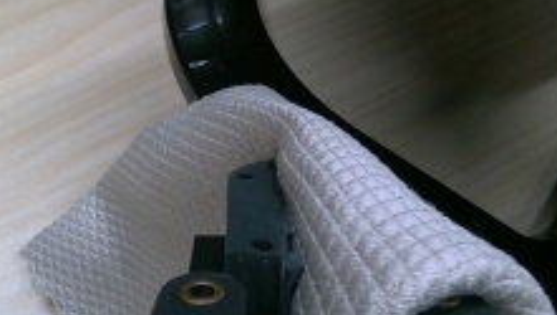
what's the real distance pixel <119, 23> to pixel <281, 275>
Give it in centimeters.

Approximately 18.1 cm.

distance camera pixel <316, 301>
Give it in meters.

Maybe 0.077 m.

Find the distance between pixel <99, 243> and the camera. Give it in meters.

Roughly 0.154 m from the viewpoint.

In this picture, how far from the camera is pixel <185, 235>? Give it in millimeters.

Pixel <185, 235> sits about 124 mm away.

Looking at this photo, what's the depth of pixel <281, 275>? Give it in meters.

About 0.080 m from the camera.

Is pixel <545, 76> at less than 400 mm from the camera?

Yep

